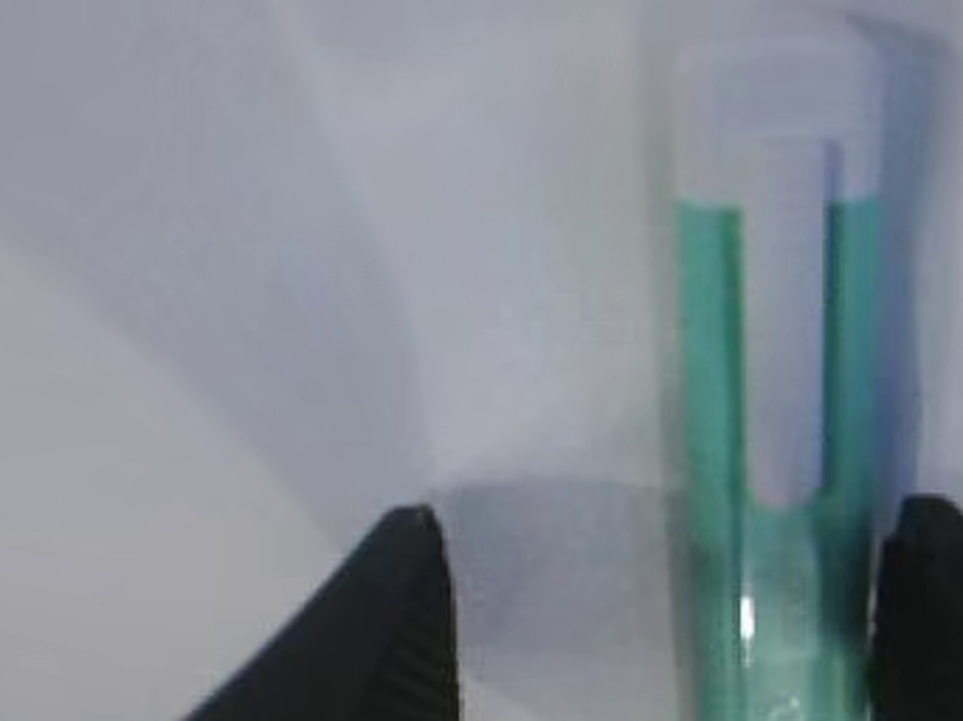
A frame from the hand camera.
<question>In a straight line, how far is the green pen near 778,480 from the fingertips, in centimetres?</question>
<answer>Roughly 1.7 centimetres.</answer>
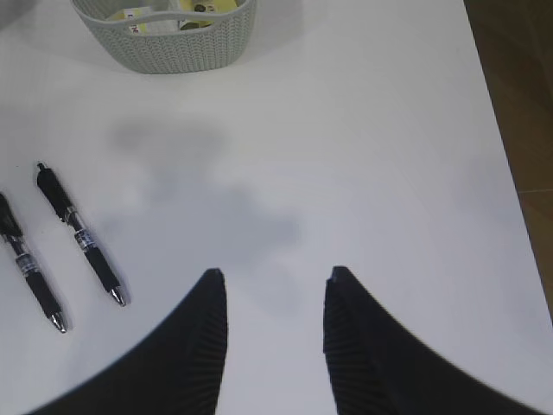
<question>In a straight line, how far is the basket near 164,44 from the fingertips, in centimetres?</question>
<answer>Roughly 28.8 centimetres.</answer>
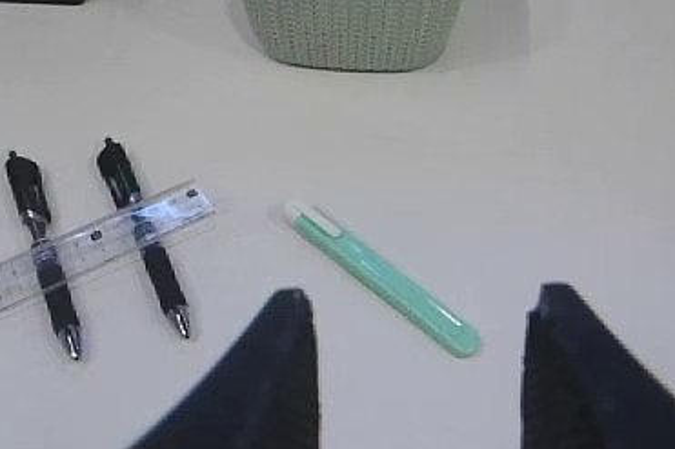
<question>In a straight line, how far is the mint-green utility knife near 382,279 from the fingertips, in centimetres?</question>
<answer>Roughly 32.9 centimetres.</answer>
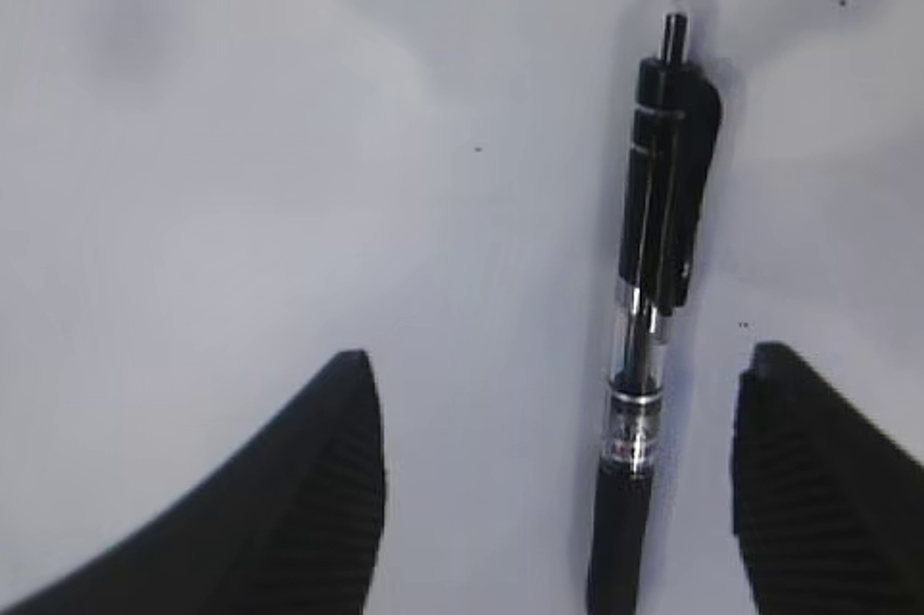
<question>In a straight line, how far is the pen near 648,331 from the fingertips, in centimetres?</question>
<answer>Roughly 6.9 centimetres.</answer>
